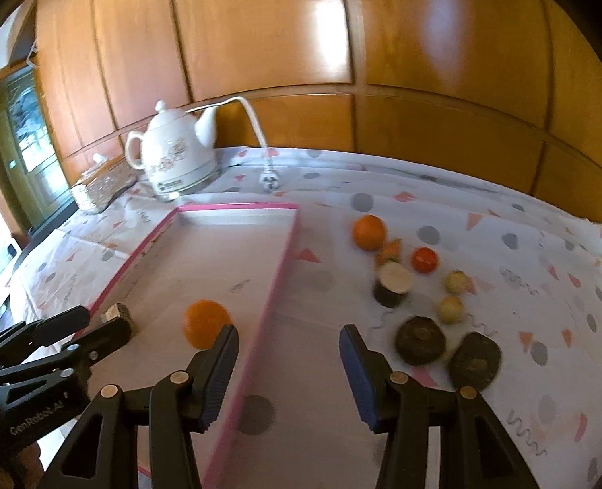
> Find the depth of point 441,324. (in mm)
193 millimetres.
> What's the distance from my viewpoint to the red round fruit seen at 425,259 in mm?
235 millimetres.
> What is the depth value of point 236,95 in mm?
453 millimetres.
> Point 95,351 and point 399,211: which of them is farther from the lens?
Point 399,211.
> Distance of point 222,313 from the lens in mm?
180 millimetres.
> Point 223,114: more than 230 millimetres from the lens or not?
Yep.
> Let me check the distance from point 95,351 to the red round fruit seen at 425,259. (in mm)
285 millimetres.
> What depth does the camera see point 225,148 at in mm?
519 millimetres.
